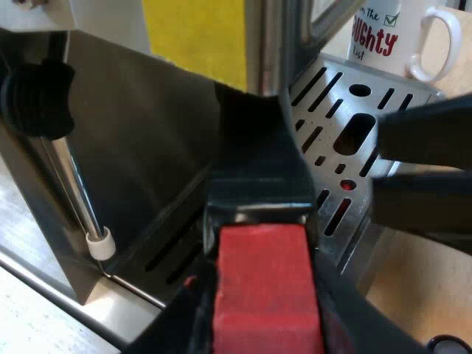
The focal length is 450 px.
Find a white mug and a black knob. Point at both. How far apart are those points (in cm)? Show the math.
White mug: pixel (398, 37), depth: about 45.5 cm
Black knob: pixel (33, 95), depth: about 16.3 cm
Offset in the image plane: about 26.2 cm
Depth offset = 45.5 - 16.3 = 29.2 cm
Straight-line distance = sqrt(offset in the image plane^2 + depth offset^2) = sqrt(26.2^2 + 29.2^2) = 39.2 cm
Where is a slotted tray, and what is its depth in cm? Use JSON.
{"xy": [335, 74], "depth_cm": 39.9}
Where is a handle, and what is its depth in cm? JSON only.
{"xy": [258, 200], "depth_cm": 10.0}
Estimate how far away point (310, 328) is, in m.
0.084
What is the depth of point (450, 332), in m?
0.295
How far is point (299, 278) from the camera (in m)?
0.091
